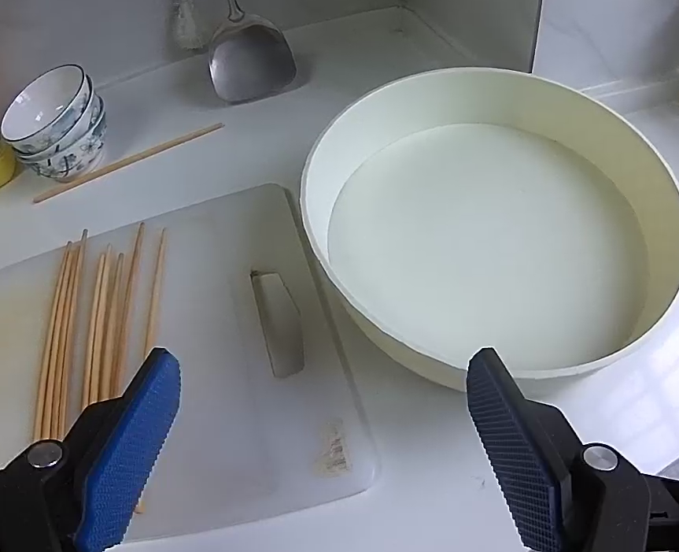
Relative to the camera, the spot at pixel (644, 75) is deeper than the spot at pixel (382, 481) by 16 cm.
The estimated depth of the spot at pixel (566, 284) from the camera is 33 cm.
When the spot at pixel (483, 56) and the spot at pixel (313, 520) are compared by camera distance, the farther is the spot at pixel (483, 56).
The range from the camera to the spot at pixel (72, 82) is 45 cm.
